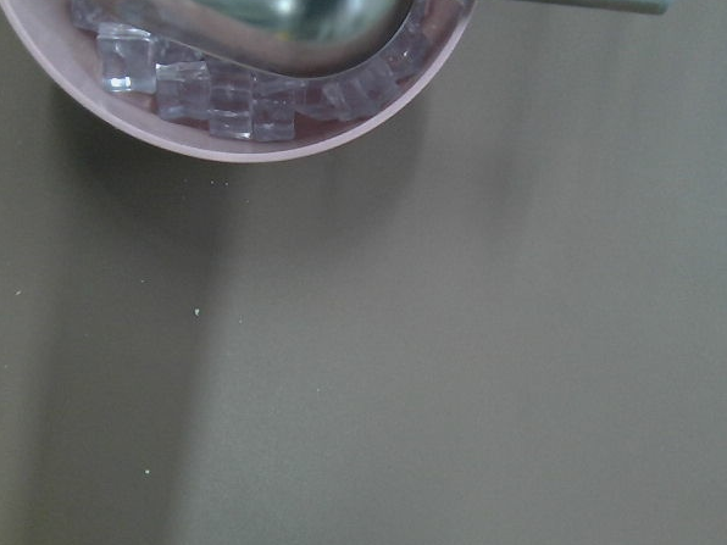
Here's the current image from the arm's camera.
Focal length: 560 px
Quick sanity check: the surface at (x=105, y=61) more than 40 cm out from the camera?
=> no
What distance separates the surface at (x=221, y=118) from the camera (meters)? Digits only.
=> 0.270
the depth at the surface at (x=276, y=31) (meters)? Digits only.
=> 0.222
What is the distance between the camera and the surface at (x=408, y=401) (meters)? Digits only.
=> 0.338
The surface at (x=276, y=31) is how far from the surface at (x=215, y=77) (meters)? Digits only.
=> 0.055
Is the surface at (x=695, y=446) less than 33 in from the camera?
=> yes
